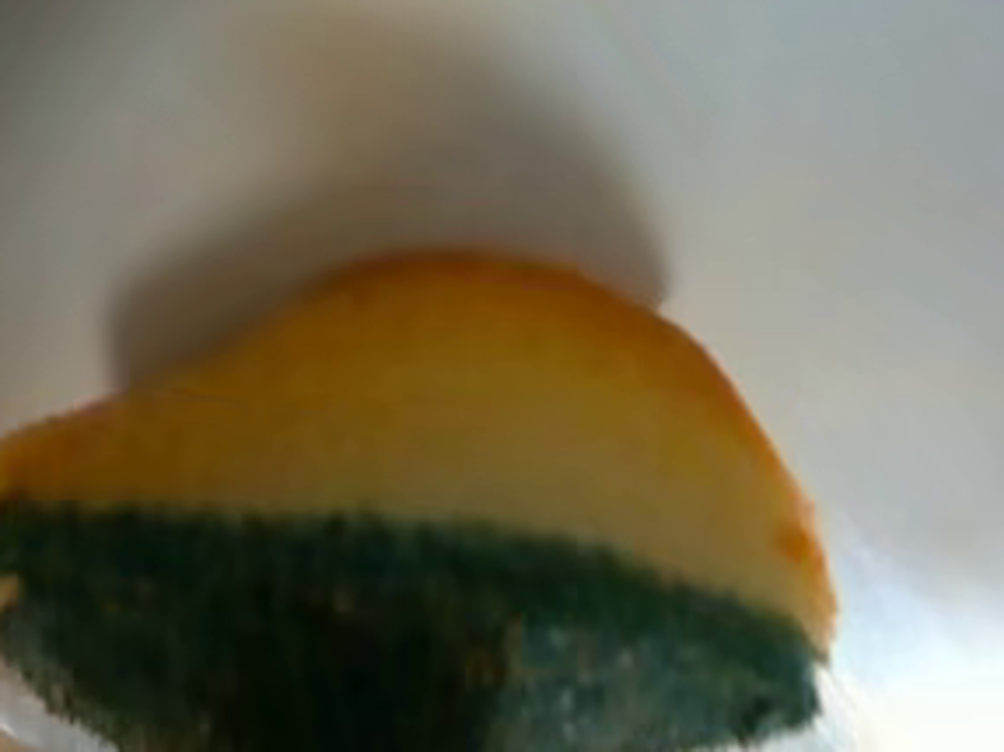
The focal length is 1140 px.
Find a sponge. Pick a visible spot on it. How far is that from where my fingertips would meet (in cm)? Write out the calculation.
Where the fingertips would meet: at (344, 749), depth ~ 9.5 cm
Sponge: at (404, 571), depth ~ 7.0 cm
Forward = object depth - fingertip depth = 7.0 - 9.5 = -2.5 cm
Right of the fingertips ~ 0.4 cm
Down from the fingertips ~ -2.0 cm
Straight-line distance = sqrt(forward**2 + right**2 + down**2) = sqrt((-2.5)**2 + 0.4**2 + (-2.0)**2) = 3.2 cm
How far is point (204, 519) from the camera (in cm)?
7.2
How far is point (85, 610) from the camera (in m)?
0.073
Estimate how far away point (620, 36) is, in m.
0.075
